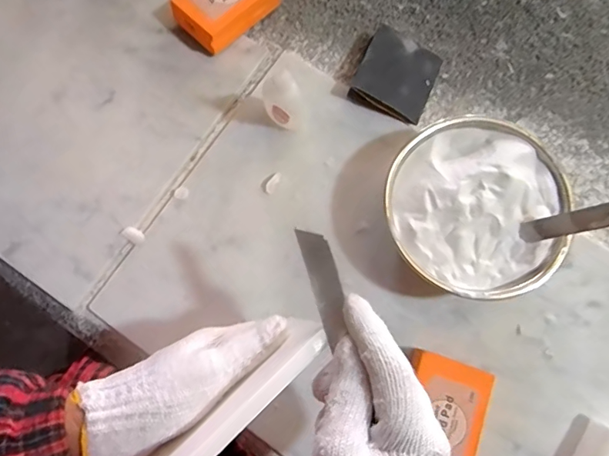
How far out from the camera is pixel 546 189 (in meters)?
0.387

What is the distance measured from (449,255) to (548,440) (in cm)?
17.4

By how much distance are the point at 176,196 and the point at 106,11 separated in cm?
20.7

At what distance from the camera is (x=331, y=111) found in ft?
1.460

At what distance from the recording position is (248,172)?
428mm

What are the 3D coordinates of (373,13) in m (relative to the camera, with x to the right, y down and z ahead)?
(0.070, -0.220, 0.480)

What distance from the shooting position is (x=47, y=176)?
426mm

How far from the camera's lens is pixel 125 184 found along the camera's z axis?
0.427 m

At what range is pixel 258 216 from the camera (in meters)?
0.424

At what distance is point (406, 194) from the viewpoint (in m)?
0.385

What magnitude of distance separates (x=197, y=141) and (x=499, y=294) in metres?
0.292

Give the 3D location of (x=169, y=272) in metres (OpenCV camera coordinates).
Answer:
(-0.119, 0.039, 0.409)

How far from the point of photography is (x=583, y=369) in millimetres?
406

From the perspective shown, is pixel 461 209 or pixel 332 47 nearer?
pixel 461 209

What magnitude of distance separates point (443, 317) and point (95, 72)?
0.400 metres

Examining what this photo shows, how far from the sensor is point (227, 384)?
287 mm

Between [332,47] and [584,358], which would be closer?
[584,358]

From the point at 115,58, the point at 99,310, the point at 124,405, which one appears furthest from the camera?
the point at 115,58

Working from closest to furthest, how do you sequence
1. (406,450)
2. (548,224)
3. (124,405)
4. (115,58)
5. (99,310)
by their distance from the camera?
(406,450) → (124,405) → (548,224) → (99,310) → (115,58)

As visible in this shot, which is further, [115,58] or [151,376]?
[115,58]

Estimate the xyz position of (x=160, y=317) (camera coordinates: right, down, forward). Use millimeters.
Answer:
(-125, 78, 402)

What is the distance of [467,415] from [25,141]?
17.89 inches

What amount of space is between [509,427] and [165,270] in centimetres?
32.0
